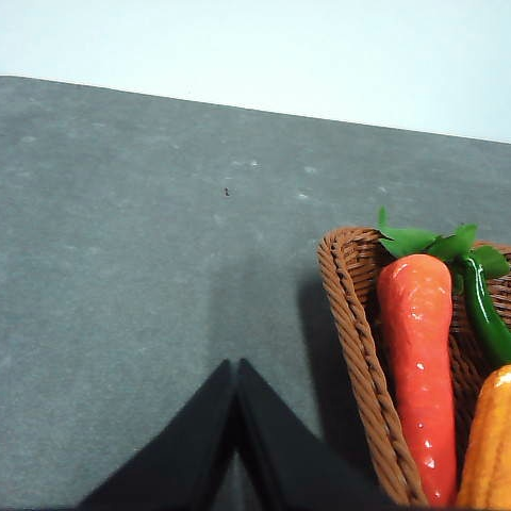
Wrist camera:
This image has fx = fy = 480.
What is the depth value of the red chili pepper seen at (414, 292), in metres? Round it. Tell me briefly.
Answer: 0.26 m from the camera.
